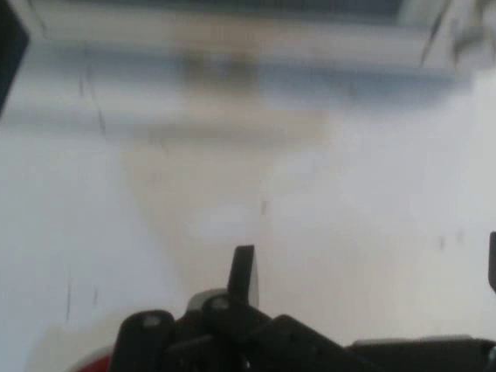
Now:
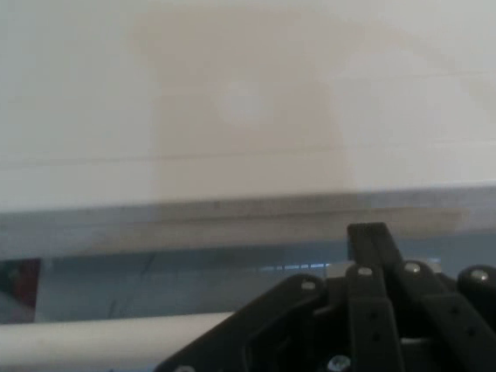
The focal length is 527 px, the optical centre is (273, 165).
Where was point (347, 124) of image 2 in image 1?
out of view
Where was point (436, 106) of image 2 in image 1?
out of view
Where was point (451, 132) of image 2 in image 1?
out of view
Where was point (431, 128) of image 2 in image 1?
out of view
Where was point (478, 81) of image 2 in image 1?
out of view
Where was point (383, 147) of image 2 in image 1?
out of view
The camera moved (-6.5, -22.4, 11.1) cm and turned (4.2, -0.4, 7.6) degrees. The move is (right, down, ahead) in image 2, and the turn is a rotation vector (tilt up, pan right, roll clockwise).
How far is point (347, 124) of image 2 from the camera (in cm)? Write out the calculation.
Same point in image 1: out of view, so can't triangulate
Depth ≈ 23.3 cm
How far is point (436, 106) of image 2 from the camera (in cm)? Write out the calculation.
Same point in image 1: out of view, so can't triangulate
Depth ≈ 23.7 cm
